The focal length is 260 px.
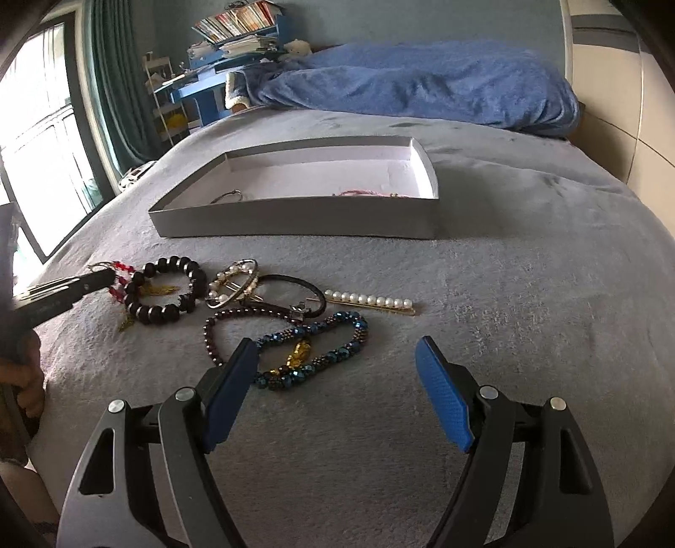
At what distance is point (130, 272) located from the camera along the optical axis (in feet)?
0.676

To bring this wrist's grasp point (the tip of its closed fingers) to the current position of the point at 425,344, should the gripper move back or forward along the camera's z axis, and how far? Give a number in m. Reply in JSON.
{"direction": "back", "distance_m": 0.027}

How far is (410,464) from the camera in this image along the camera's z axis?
0.088 m

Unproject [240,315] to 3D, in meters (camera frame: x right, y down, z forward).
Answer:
(-0.061, 0.025, 0.161)

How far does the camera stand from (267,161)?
357 mm

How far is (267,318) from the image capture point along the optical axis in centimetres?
15.8

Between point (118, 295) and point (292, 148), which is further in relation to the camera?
point (292, 148)

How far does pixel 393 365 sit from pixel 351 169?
0.263m

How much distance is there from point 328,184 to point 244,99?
0.887 meters

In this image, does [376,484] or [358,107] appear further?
[358,107]

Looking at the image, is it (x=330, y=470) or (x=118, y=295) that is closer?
(x=330, y=470)

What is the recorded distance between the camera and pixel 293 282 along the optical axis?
0.587 feet

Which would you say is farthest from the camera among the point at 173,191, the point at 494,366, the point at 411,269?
the point at 173,191

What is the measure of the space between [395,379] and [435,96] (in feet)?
2.994

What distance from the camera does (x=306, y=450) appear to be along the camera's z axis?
9.8cm

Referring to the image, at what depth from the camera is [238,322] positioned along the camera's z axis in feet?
0.516

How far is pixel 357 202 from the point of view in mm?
185

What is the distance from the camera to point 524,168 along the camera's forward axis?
33.4cm

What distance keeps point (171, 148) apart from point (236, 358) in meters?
2.336

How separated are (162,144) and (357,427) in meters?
2.356

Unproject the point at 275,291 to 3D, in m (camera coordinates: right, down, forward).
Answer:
(-0.040, 0.010, 0.175)

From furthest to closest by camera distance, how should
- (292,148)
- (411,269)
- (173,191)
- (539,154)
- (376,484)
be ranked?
(539,154) > (292,148) > (173,191) > (411,269) > (376,484)

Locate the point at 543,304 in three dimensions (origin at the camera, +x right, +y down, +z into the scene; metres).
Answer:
(0.147, 0.019, 0.138)

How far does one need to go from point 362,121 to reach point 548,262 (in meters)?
0.577

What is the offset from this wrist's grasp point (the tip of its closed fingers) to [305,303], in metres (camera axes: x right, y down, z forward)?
(-0.019, -0.020, 0.035)

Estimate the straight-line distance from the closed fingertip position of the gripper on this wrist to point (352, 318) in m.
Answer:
0.024

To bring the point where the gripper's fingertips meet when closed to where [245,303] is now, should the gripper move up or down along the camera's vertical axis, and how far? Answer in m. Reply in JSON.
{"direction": "up", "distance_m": 0.019}
